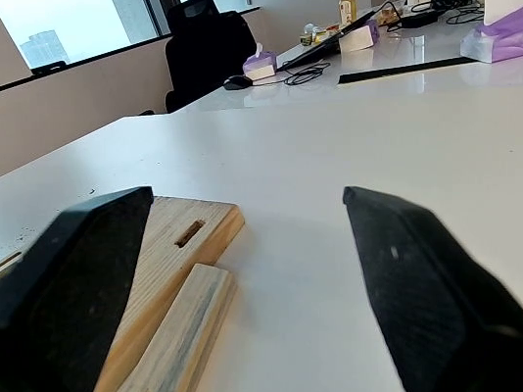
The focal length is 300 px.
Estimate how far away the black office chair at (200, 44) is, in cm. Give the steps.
Real size ≈ 48.4 cm
Edge pixels: (167, 61), (246, 22)
Size in the image = sqrt((246 - 167)^2 + (61 - 22)^2) = 88 px
Distance = focal length * real size / size in the image = 300 * 48.4 / 88 = 165.0 cm
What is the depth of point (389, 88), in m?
0.537
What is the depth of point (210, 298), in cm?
21.2
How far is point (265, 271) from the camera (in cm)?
24.7
